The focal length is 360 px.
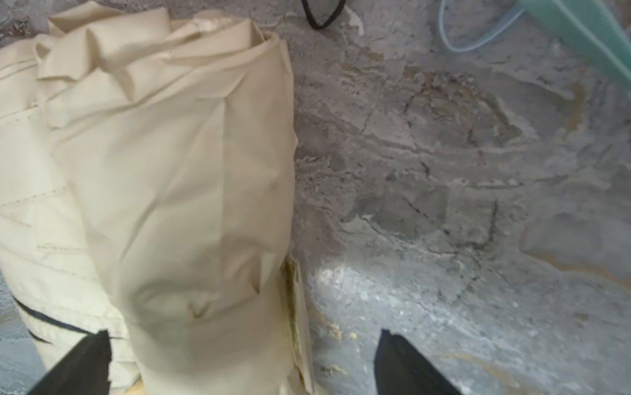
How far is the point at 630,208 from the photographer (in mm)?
133

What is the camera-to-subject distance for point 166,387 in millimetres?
110

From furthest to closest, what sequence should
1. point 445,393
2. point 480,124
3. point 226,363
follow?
point 480,124 → point 226,363 → point 445,393

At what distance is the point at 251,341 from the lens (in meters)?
0.110

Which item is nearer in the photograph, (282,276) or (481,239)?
(282,276)

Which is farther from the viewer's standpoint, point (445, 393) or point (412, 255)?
point (412, 255)

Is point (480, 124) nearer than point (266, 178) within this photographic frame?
No

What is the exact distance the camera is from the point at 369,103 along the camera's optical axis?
132 mm

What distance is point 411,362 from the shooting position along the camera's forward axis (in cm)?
9.1

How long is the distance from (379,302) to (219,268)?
2.96 inches

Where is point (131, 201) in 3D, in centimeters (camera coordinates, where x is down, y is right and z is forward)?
(0.1, -4.9, 8.8)

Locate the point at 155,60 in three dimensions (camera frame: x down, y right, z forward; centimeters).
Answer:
(-3.1, -3.9, 8.0)

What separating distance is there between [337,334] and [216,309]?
6.8 cm

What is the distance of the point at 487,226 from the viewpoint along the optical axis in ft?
0.457

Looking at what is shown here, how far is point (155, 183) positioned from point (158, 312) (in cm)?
3.6

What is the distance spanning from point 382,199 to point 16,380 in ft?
0.747

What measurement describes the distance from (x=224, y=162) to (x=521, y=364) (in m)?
0.128

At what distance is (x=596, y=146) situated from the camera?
0.425ft

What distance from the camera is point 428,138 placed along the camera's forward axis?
13.4 centimetres

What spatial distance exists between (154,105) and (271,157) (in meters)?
0.034

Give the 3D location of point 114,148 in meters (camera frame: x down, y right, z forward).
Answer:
(-0.011, -0.051, 0.083)

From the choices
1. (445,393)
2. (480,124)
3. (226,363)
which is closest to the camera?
(445,393)

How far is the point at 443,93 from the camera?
0.424ft
